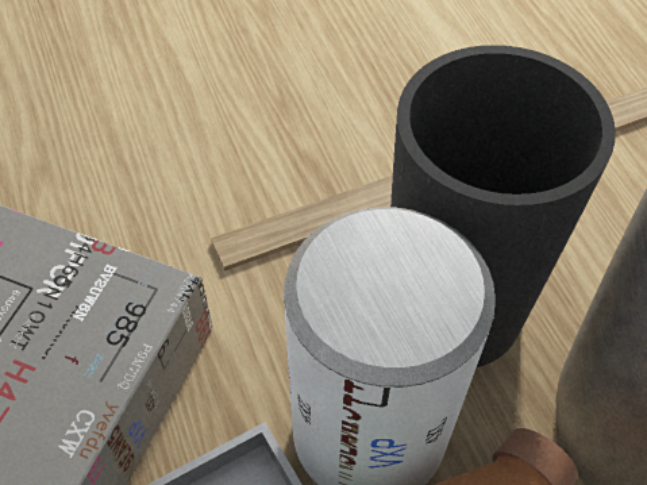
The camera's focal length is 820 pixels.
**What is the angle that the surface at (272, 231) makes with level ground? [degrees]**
0 degrees

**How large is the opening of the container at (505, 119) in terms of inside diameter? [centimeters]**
6.6 cm

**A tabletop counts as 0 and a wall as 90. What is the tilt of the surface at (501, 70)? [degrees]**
88 degrees

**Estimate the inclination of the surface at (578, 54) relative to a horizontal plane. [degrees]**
0 degrees

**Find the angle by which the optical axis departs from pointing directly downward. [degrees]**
35 degrees

